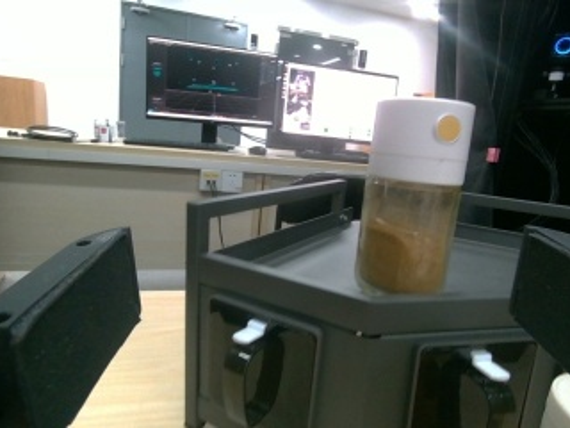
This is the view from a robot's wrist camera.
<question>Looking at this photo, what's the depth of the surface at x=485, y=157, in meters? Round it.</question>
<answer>1.51 m</answer>
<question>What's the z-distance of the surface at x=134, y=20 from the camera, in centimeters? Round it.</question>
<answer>342 cm</answer>
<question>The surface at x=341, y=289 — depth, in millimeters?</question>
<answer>199 mm</answer>
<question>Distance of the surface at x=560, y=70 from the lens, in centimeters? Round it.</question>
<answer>140 cm</answer>
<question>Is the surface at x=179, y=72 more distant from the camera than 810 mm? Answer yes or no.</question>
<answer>yes</answer>
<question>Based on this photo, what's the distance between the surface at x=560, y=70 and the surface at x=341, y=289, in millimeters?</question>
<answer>1648 mm</answer>
